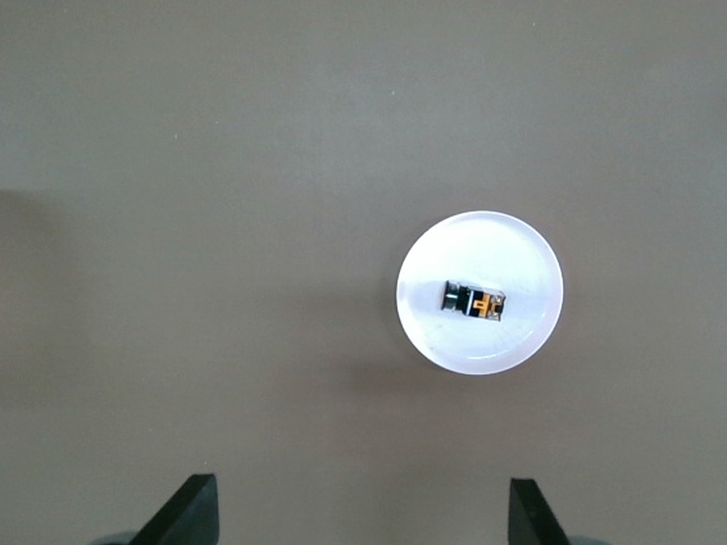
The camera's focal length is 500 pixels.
1. Ignoring left-right and up-down, how far ahead of the fingers along the approach axis is the white plate? Report lengths in cm.
Around 40.5 centimetres
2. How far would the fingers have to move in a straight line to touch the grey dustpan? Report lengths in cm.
I don't see any grey dustpan in this image.
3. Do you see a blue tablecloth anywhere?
No
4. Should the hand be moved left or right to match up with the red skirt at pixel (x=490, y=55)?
This image doesn't seem to have a red skirt in it.
